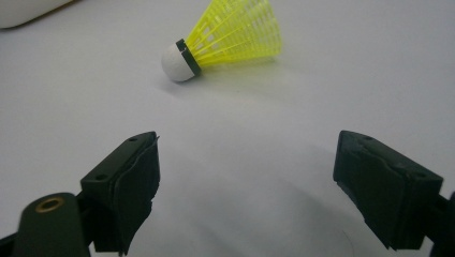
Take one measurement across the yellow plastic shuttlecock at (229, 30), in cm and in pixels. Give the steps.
Real size ~ 7.6 cm
Edge pixels: (166, 49), (274, 18)
Apparent size = sqrt((274 - 166)**2 + (49 - 18)**2) = 112 px
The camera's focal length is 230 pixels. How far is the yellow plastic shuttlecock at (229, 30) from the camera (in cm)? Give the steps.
Distance = focal length * real size / apparent size = 230 * 7.6 / 112 = 15.6 cm
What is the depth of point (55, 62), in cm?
21.2
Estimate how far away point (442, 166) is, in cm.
11.7
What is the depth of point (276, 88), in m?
0.16
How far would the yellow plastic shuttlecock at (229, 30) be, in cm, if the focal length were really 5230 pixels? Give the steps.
Distance = focal length * real size / apparent size = 5230 * 7.6 / 112 = 354.9 cm
